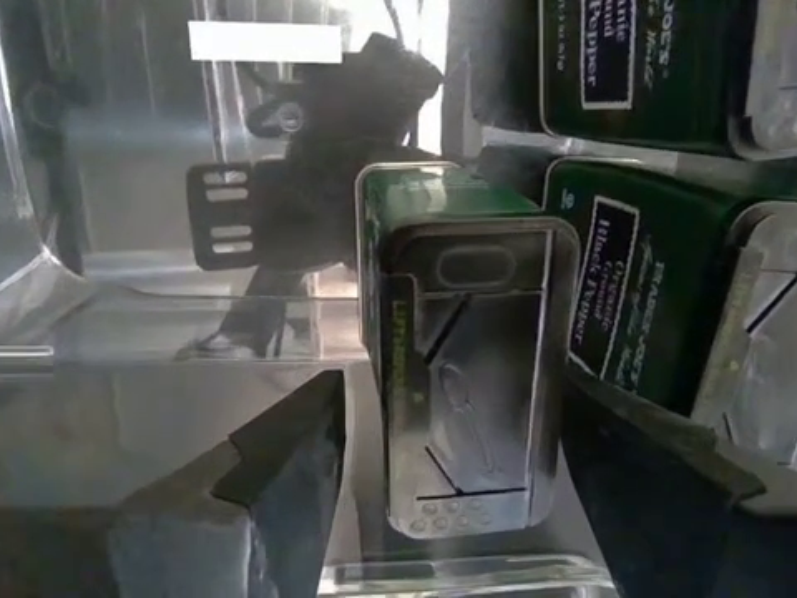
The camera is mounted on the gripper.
Q: How much space is there between your fingertips and the upright dark tin @ (467,366) (mm)? Tell me briefly.
A: Distance from the claw tips to the upright dark tin @ (467,366) is estimated at 24mm.
